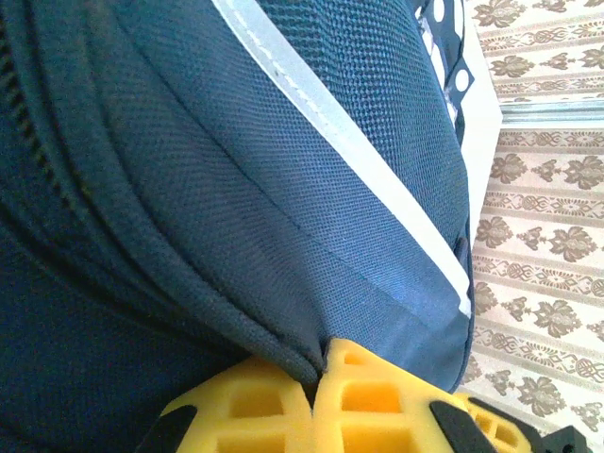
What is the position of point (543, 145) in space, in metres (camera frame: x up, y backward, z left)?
(0.166, -0.745, -0.487)

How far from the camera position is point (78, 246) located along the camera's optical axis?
6.4cm

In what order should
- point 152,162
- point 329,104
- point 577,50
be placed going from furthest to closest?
point 577,50 > point 329,104 > point 152,162

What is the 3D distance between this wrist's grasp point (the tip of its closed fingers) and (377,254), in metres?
0.04

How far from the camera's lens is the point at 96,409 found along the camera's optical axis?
0.245 feet

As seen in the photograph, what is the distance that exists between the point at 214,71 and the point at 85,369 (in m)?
0.06

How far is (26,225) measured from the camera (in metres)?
0.06

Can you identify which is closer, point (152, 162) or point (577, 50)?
point (152, 162)

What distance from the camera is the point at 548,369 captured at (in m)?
0.64

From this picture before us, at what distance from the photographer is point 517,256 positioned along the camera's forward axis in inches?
28.36

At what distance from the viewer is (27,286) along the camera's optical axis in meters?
0.07

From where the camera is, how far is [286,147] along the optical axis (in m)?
0.09

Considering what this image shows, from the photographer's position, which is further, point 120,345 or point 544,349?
point 544,349

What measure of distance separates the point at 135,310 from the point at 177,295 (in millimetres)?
13

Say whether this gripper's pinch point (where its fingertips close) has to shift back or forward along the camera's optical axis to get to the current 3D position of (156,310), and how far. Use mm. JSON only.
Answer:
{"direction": "back", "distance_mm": 21}

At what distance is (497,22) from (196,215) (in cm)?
67.5

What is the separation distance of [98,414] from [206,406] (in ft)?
0.09

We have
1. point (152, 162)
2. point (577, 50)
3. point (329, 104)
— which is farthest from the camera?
point (577, 50)

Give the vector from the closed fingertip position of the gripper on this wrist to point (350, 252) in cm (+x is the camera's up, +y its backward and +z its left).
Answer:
(2.7, -1.6, -1.2)

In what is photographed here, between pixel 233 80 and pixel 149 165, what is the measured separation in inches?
0.99

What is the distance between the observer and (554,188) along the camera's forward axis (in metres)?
0.71

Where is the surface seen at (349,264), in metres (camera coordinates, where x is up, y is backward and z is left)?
(-0.011, -0.110, -0.013)

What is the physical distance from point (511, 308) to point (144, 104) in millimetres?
788

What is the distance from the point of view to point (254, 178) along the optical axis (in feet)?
0.27

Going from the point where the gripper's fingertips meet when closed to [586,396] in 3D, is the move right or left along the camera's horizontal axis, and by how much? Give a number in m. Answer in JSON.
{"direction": "right", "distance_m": 0.463}

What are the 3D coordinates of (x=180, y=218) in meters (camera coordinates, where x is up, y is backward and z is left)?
(0.002, -0.065, 0.022)

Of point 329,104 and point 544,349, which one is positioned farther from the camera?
point 544,349
